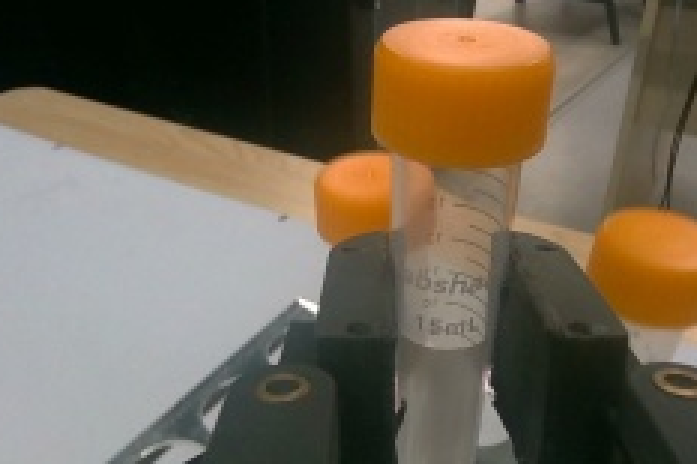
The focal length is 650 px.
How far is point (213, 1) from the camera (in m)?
1.327
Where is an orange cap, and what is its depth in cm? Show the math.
Pixel: (462, 79)
Edge pixels: (375, 92), (548, 92)
Apparent span = 548 - 375 = 173 px
True span ≈ 1.8 cm
Distance = focal length × true span / apparent span = 650 × 1.8 / 173 = 6.8 cm
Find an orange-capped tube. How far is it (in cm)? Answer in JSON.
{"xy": [351, 184], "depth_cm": 11.7}
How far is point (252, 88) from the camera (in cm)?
139.7
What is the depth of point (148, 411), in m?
0.247
